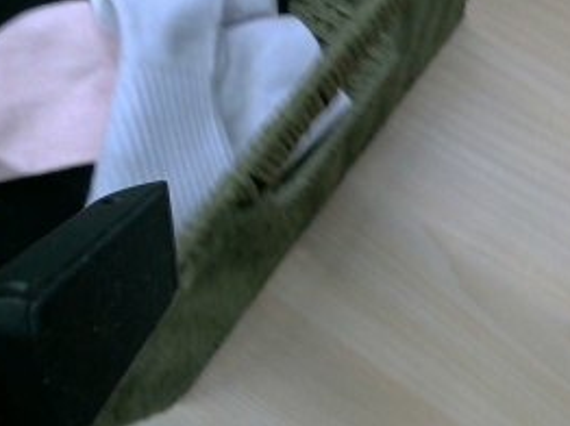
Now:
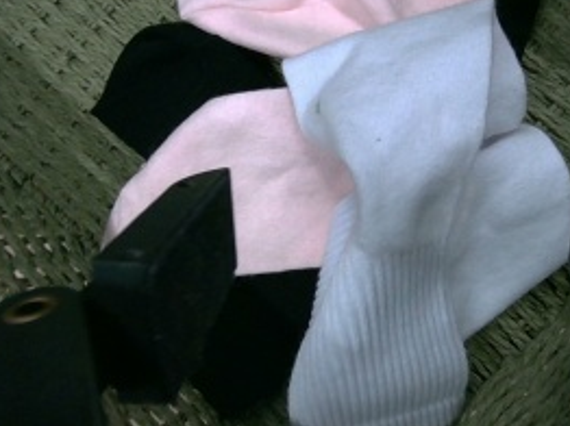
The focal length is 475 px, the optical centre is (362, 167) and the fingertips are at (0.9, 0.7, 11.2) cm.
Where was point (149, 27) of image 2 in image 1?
out of view
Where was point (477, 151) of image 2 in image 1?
[225, 9]
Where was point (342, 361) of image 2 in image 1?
[122, 172]
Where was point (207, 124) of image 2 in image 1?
[17, 32]
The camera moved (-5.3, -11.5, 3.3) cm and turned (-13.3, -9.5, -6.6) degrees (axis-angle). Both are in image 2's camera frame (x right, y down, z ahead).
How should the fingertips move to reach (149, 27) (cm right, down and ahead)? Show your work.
Same point in image 1: out of view, so can't triangulate
Depth by eye ~ 22.7 cm
Right of the camera ~ -10.3 cm
Down from the camera ~ -6.8 cm
From the fingertips = (right, down, depth) - fingertips = (-10.3, -6.8, 22.7) - (0.9, 0.7, 11.2) = (-11.2, -7.5, 11.5) cm
Would closing now pinch that exact spot? no
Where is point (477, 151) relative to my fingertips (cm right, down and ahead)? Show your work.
Same point in image 1: (225, 9)
Lens distortion: small
With the camera's turn undone = (225, 9) rotated by (13.3, 9.5, 6.6) degrees = (324, -131)
Disparity in y = -131 - 151 = -282 px
Pixels from centre = -131 - 167 = -298 px
Depth = (focal length * move down - pixels from centre * move ahead) / disparity = (475 * (-11.5) - (-298) * 3.3) / (-282) = (-5462.5 - (-983.4)) / (-282) = -4479.1 / (-282) = 15.9 cm
Right of the camera = (x - centre x) * depth / focal length = (477 - 362) * 15.9 / 475 = 3.8 cm
Down from the camera = (y - centre y) * depth / focal length = (151 - 167) * 15.9 / 475 = -0.5 cm
From the fingertips = (right, down, depth) - fingertips = (3.8, -0.5, 15.9) - (0.9, 0.7, 11.2) = (2.9, -1.2, 4.7) cm
Would closing now pinch that exact spot? no
